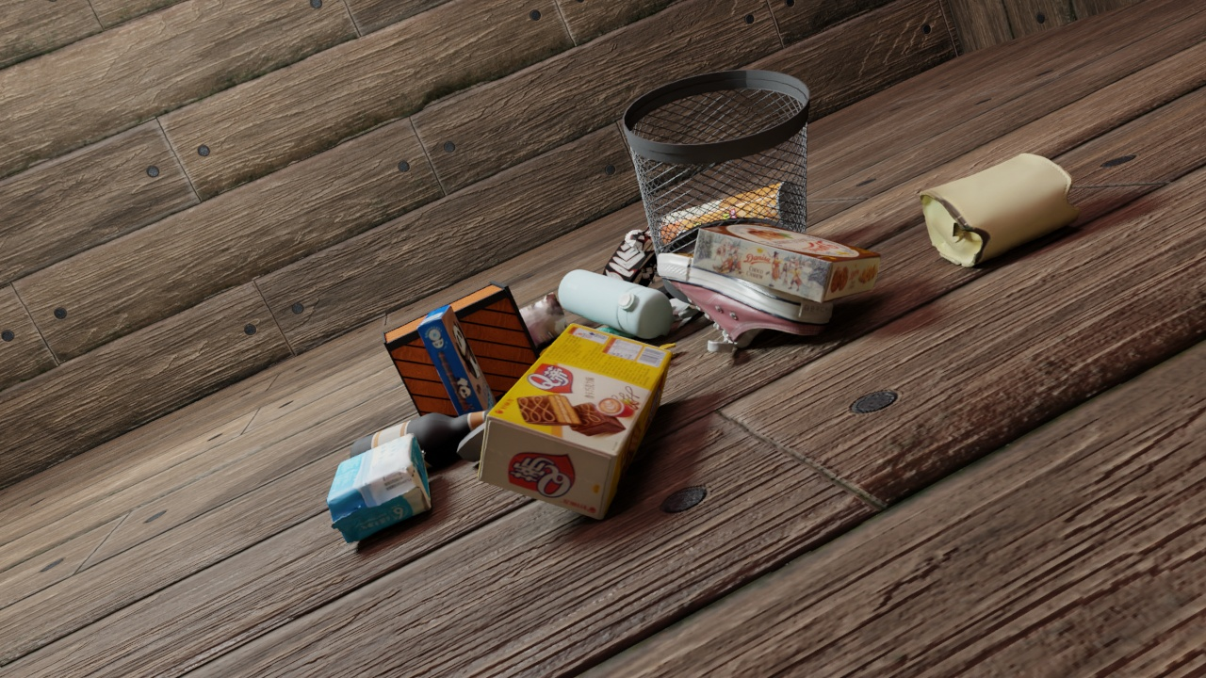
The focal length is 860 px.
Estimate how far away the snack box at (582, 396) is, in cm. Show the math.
Edge pixels: (599, 331), (542, 501)
Actual size across the line of sight ≈ 15.9 cm
Apparent size = √((599 − 542)² + (501 − 331)²) = 179 px
Distance = focal length × actual size / apparent size = 860 × 15.9 / 179 = 76.4 cm
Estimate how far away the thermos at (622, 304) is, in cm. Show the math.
Edge pixels: (559, 282), (673, 322)
Actual size across the line of sight ≈ 16.3 cm
Apparent size = √((673 − 559)² + (322 − 282)²) = 121 px
Distance = focal length × actual size / apparent size = 860 × 16.3 / 121 = 115.9 cm
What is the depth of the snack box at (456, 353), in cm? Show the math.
Edge pixels: (431, 311), (477, 411)
Actual size across the line of sight ≈ 13.4 cm
Apparent size = √((477 − 431)² + (411 − 311)²) = 110 px
Distance = focal length × actual size / apparent size = 860 × 13.4 / 110 = 104.8 cm
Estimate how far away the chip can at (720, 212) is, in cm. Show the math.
Edge pixels: (660, 225), (804, 199)
Actual size across the line of sight ≈ 21.7 cm
Apparent size = √((804 − 660)² + (225 − 199)²) = 146 px
Distance = focal length × actual size / apparent size = 860 × 21.7 / 146 = 127.8 cm
